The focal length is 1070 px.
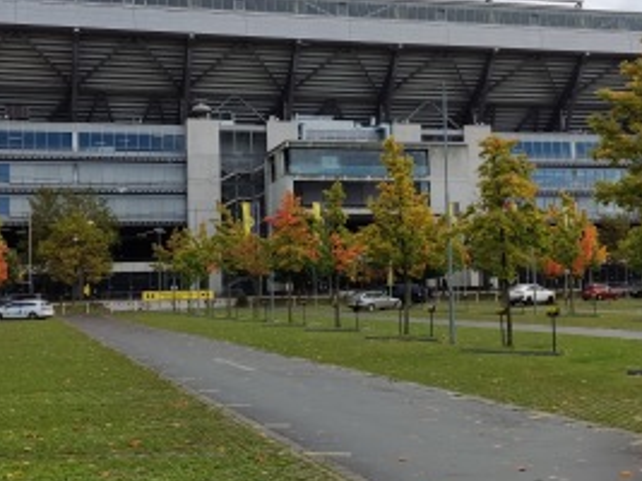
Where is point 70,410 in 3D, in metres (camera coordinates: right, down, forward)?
(-3.76, 2.55, 16.32)

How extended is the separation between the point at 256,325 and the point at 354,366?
25.0m

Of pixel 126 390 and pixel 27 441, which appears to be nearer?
pixel 27 441

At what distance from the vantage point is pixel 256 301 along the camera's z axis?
2730 inches

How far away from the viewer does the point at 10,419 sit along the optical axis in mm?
15177

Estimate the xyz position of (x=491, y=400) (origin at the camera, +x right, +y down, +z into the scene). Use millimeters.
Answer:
(2679, 2501, 16911)

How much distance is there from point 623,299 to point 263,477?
239ft

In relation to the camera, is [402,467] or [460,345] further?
[460,345]

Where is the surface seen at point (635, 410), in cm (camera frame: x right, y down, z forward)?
(447, 240, 1529)

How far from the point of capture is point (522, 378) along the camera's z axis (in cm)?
2025

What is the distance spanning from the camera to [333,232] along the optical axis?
51.7 m

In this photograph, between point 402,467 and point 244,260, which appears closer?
point 402,467

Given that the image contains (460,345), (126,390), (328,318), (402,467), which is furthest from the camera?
(328,318)

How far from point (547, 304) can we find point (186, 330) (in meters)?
34.1

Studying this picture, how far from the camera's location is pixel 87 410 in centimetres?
1627

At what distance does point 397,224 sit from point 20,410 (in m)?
22.8

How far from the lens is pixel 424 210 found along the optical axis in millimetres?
38044

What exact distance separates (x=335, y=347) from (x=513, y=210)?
258 inches

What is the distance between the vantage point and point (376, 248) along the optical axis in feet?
125

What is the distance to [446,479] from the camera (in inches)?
406

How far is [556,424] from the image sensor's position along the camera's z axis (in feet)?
45.9

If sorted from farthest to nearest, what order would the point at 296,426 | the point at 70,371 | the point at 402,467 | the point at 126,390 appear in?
1. the point at 70,371
2. the point at 126,390
3. the point at 296,426
4. the point at 402,467

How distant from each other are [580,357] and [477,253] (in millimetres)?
6207
